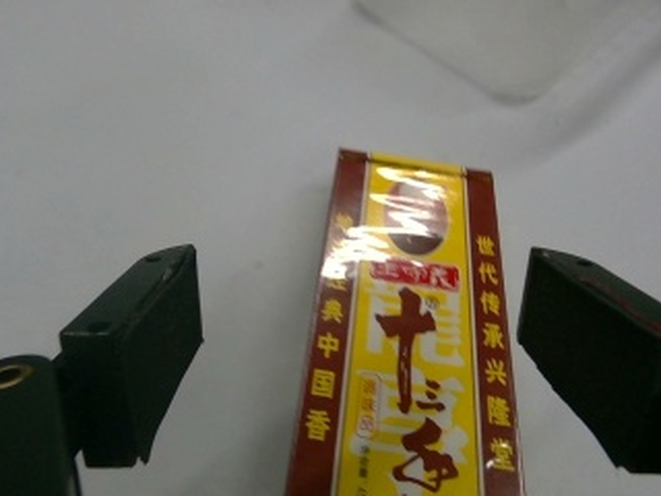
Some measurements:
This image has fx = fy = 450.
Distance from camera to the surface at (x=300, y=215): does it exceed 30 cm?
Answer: No
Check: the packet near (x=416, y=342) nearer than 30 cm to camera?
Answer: Yes
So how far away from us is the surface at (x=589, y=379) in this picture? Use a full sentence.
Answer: The distance between the lens and the surface at (x=589, y=379) is 8.0 cm.
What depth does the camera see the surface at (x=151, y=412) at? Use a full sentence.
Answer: The z-distance from the camera to the surface at (x=151, y=412) is 7.5 cm.
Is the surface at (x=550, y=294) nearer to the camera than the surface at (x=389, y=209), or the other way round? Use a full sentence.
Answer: In this photo, of the surface at (x=389, y=209) and the surface at (x=550, y=294), the one closer to the camera is the surface at (x=550, y=294).
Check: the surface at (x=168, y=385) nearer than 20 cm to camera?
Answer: Yes
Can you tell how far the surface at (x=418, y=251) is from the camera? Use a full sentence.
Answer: From where the picture was taken, the surface at (x=418, y=251) is about 14.7 cm away.
